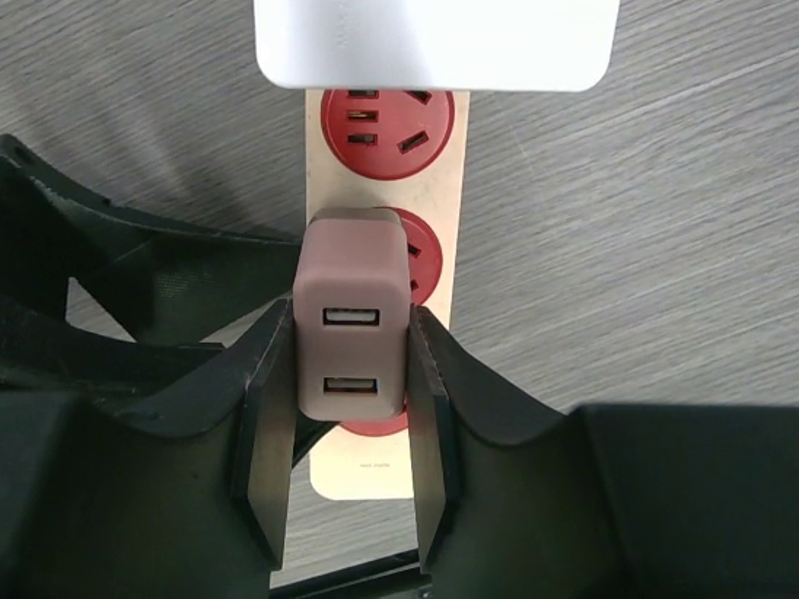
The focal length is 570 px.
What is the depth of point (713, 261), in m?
0.221
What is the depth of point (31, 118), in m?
0.230
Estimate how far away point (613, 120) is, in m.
0.213
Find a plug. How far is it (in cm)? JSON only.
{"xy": [353, 270], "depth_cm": 12.2}
